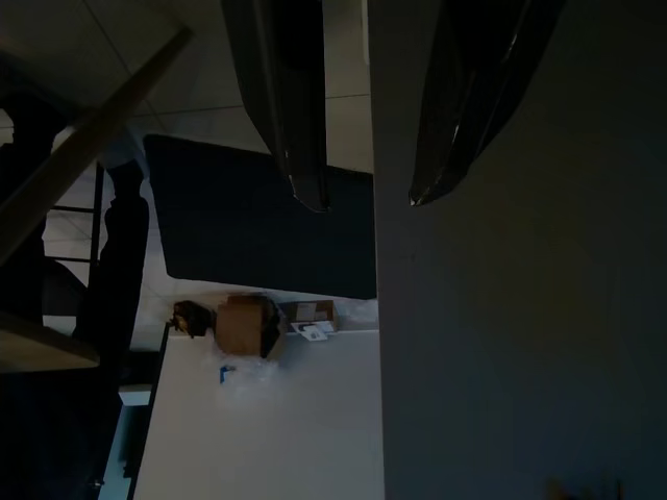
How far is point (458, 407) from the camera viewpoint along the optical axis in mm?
362

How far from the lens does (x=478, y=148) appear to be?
0.081 m

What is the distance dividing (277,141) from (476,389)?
35.2cm

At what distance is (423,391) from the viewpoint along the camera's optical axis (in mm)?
371

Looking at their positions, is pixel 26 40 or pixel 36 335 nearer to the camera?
pixel 36 335

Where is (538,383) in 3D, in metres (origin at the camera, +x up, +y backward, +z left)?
(-0.115, -0.365, -0.183)

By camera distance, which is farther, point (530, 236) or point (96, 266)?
point (96, 266)

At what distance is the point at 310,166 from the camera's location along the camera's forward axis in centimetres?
8.4

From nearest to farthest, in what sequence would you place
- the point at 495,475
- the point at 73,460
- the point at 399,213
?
1. the point at 495,475
2. the point at 399,213
3. the point at 73,460

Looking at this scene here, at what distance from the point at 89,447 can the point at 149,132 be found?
745 mm

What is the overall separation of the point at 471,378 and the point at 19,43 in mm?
1084

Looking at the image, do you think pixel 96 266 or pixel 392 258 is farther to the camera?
pixel 96 266

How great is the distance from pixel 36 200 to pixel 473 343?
22.31 inches

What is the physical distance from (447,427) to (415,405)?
3.2 centimetres

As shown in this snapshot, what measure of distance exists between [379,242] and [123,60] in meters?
0.787

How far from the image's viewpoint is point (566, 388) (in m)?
0.361

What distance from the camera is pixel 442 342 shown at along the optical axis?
0.392m

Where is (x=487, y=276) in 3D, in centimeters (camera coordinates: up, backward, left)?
(-2.2, -42.2, -15.8)

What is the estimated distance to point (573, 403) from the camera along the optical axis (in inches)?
13.93

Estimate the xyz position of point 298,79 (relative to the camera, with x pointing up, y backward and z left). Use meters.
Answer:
(0.028, -0.066, 0.006)

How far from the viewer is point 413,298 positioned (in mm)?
416

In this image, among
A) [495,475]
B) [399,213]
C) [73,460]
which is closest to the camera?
[495,475]

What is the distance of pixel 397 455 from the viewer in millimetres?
347
